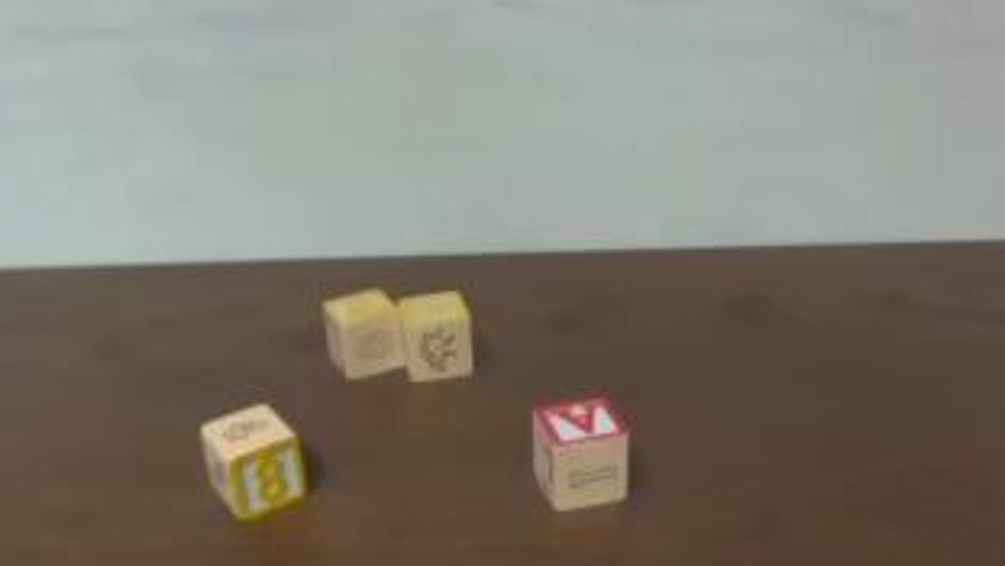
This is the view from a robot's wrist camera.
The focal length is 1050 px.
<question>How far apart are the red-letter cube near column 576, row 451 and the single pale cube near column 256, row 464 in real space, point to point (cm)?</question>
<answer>They're about 12.1 cm apart.</answer>
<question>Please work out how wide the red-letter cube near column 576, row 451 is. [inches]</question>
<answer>Something like 1.4 in.</answer>
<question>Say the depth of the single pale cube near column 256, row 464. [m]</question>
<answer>Roughly 0.399 m.</answer>
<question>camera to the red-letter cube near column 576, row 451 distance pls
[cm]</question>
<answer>Estimated at 38.7 cm.</answer>
